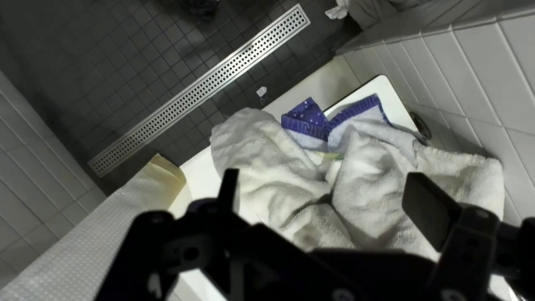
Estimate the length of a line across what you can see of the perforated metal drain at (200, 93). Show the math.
Real size ≈ 6.9 cm
Edge pixels: (193, 83), (205, 99)
Size in the image = √((205 - 193)² + (99 - 83)²) = 20 px
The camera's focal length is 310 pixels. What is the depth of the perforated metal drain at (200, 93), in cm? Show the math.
Depth = focal length · real size / size in the image = 310 · 6.9 / 20 = 107.0 cm
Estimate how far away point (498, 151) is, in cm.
43.6
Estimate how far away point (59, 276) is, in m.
0.513
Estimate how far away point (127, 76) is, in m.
1.054
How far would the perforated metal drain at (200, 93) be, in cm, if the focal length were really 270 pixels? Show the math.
Depth = focal length · real size / size in the image = 270 · 6.9 / 20 = 93.2 cm
